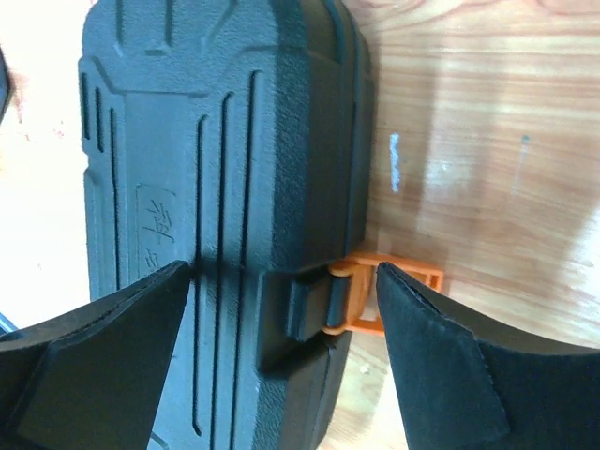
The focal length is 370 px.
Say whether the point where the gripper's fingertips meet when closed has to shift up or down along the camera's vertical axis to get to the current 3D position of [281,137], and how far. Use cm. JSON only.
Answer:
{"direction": "up", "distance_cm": 4.7}

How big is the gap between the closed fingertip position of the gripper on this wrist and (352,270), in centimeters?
3.1

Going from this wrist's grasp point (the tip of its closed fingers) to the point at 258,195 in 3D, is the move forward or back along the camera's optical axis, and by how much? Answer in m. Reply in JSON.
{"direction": "back", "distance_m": 0.023}

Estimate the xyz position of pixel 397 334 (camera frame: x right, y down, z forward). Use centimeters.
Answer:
(3.3, 3.6, 11.8)

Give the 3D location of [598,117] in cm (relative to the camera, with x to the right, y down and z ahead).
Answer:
(10.3, -3.6, 12.3)

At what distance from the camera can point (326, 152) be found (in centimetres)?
12.7

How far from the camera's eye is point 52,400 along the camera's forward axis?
0.067 m

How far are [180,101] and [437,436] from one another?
0.448ft

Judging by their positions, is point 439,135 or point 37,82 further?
point 37,82

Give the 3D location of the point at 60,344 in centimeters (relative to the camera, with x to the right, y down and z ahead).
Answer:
(-4.5, 2.3, 6.9)

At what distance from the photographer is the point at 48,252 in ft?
1.277

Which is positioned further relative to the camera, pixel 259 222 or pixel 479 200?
pixel 479 200

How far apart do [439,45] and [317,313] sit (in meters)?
0.120

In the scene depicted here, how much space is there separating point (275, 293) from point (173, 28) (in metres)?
0.106

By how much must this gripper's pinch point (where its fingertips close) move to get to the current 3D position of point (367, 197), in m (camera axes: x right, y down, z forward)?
(0.038, -0.031, 0.014)

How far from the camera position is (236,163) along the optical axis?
0.422 feet

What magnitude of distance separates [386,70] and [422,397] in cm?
13.0

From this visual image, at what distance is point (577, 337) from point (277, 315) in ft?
0.373

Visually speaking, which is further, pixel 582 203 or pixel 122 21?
pixel 122 21

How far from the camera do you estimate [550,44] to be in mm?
127

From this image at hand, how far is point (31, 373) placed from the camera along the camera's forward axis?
0.200ft

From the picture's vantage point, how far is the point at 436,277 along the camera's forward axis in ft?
0.514

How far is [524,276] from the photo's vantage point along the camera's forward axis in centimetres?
14.2

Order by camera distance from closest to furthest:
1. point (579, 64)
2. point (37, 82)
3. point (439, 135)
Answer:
point (579, 64), point (439, 135), point (37, 82)

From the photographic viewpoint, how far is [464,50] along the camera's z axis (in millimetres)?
142

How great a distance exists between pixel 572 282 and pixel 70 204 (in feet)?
1.257

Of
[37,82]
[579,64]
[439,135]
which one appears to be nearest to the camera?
[579,64]
